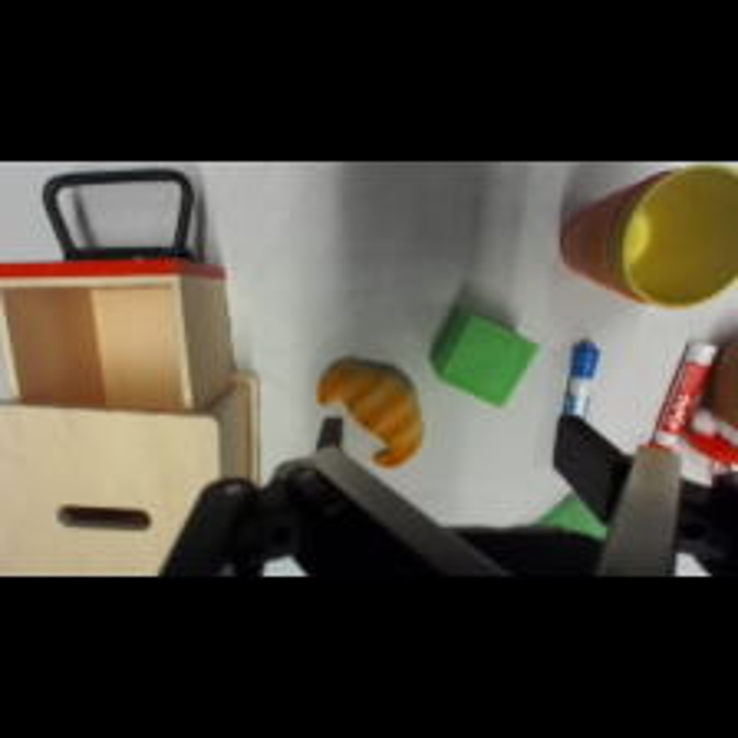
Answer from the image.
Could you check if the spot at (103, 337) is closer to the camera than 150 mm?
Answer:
No
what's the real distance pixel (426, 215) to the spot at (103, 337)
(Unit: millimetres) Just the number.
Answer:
288
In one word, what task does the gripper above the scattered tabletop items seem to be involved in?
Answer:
Grasping
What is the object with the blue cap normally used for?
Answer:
Writing or drawing
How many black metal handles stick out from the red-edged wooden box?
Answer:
There is one black handle.
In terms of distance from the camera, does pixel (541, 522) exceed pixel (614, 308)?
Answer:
Yes
